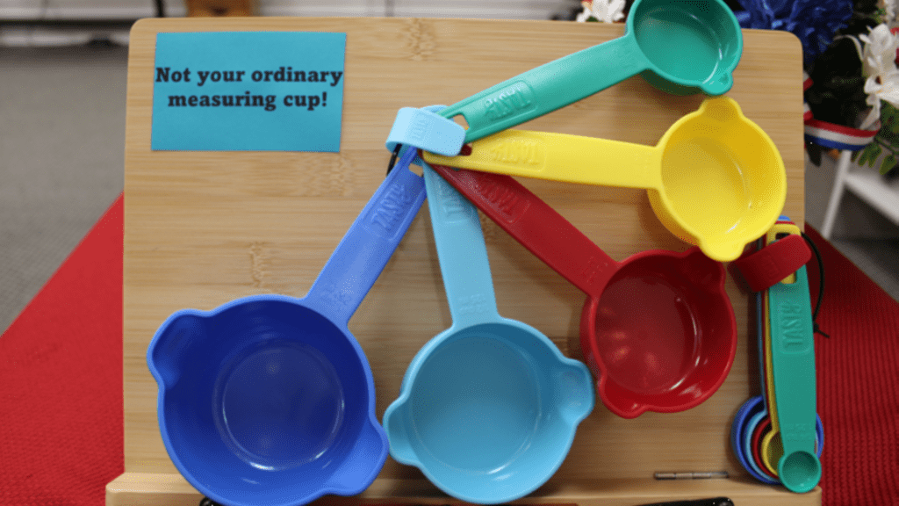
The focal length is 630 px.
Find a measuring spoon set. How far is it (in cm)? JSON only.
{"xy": [785, 387], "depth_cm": 29.5}
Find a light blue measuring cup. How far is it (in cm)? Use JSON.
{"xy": [484, 379], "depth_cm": 29.3}
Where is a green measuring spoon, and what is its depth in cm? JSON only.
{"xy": [794, 382], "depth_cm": 29.5}
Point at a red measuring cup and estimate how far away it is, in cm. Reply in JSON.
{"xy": [625, 303], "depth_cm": 30.3}
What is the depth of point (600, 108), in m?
0.308
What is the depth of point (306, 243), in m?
0.299
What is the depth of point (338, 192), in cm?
30.0
